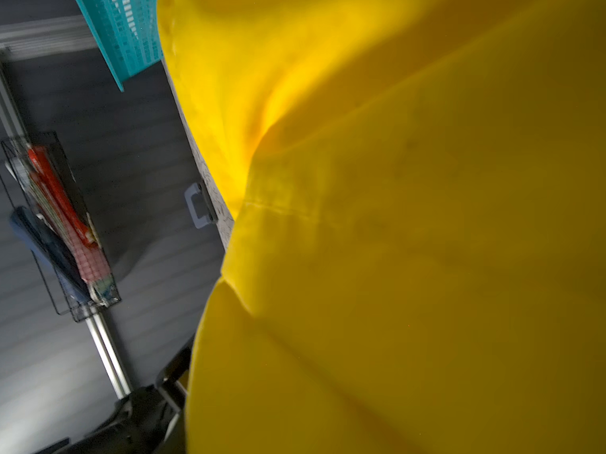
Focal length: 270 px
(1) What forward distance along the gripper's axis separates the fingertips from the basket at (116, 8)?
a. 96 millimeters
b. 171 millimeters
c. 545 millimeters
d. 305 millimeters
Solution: d. 305 millimeters
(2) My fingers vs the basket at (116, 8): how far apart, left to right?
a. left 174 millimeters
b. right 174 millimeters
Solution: a. left 174 millimeters
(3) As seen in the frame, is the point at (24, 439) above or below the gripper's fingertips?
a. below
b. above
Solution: a. below
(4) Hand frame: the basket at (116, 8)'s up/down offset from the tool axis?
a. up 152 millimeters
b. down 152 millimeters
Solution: a. up 152 millimeters
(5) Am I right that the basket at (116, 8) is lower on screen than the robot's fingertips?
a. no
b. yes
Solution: a. no
